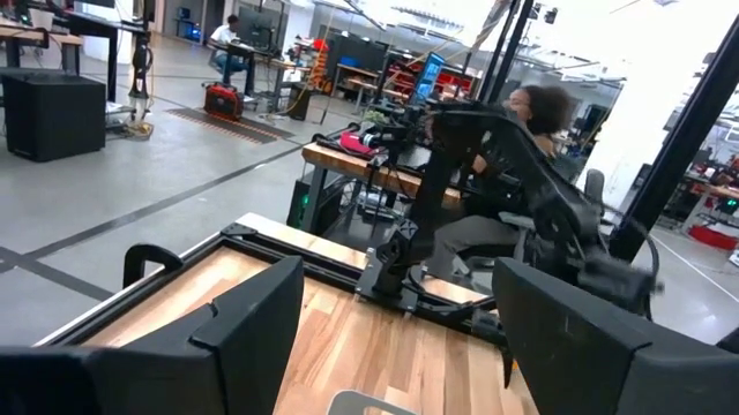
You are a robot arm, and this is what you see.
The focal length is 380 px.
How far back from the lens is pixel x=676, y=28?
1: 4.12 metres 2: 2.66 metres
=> 1
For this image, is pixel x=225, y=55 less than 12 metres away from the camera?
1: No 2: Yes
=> 2
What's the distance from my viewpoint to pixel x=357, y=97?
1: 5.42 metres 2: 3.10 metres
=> 1
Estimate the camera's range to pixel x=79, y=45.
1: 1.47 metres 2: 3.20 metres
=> 2
